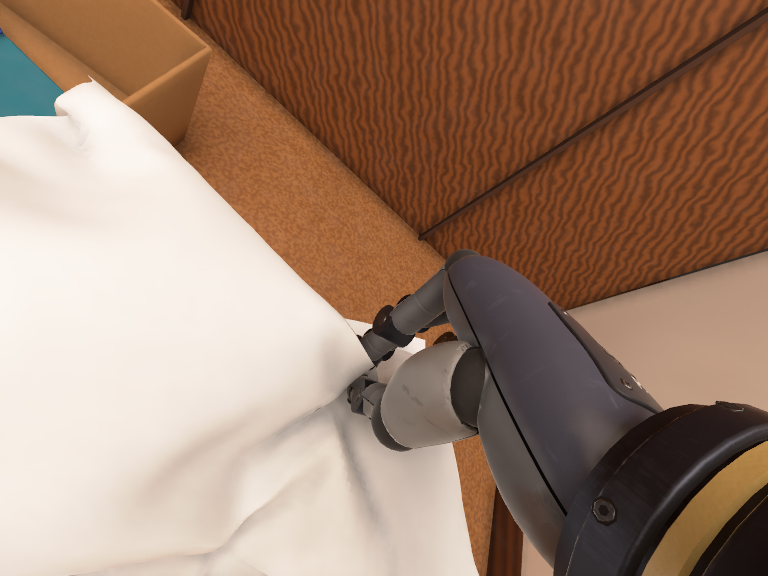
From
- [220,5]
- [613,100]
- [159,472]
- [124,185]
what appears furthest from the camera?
[220,5]

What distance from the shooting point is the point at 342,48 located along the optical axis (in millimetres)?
623

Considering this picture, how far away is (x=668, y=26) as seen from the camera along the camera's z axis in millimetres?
473

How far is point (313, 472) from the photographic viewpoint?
0.498 ft

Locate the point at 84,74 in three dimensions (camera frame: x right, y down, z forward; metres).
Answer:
(-0.437, -0.311, 0.507)

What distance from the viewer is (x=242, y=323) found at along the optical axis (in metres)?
0.113

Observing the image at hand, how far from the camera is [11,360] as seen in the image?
0.228 feet

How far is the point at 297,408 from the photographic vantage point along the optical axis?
0.457 ft

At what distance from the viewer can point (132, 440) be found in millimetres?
85

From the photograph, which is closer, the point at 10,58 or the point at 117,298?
the point at 117,298

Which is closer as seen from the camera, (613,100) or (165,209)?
(165,209)

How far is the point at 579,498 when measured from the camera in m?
0.062

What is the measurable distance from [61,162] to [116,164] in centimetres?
1.8

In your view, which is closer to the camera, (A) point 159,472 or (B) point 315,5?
(A) point 159,472

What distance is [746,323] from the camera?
0.595 m

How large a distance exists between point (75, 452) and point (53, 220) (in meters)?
0.054

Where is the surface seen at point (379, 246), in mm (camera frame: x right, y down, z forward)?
(-10, -93, 781)

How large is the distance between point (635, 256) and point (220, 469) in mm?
862

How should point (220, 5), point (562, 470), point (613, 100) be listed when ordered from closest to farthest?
point (562, 470) < point (613, 100) < point (220, 5)

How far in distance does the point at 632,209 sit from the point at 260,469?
77.8 centimetres

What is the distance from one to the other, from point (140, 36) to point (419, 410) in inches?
23.87

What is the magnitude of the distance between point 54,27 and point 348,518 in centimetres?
71.3

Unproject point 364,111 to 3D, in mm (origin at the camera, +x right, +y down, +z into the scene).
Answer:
(-39, -353, 694)
